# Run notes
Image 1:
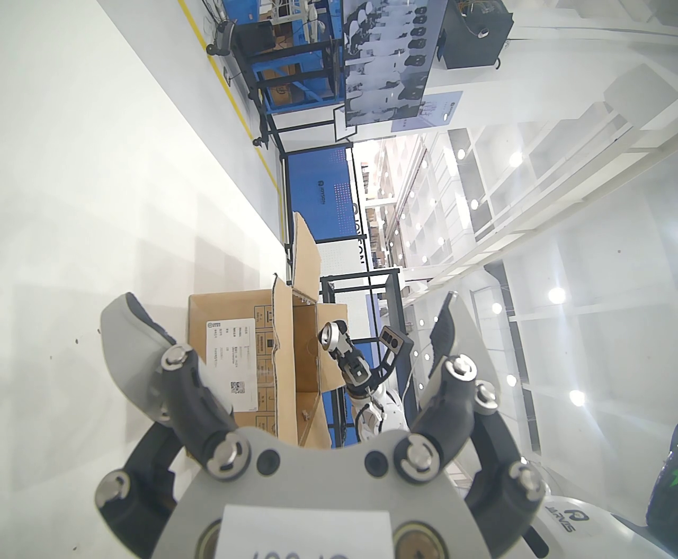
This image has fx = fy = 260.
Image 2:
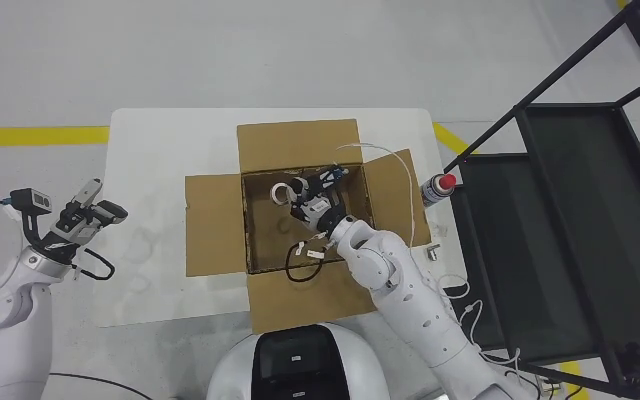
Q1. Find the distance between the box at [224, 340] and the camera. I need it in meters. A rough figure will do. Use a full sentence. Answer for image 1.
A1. The camera is separated from the box at [224, 340] by 0.4 meters.

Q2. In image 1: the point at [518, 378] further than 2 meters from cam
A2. Yep.

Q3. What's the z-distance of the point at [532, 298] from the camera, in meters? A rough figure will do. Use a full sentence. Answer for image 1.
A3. The distance from the camera to the point at [532, 298] is 4.2 meters.

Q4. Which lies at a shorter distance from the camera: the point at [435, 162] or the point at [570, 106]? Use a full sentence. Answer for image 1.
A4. Out of the point at [435, 162] and the point at [570, 106], closest to the camera is the point at [570, 106].

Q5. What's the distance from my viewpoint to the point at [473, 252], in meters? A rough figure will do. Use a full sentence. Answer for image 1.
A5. Looking through the camera, the point at [473, 252] is about 4.6 meters away.

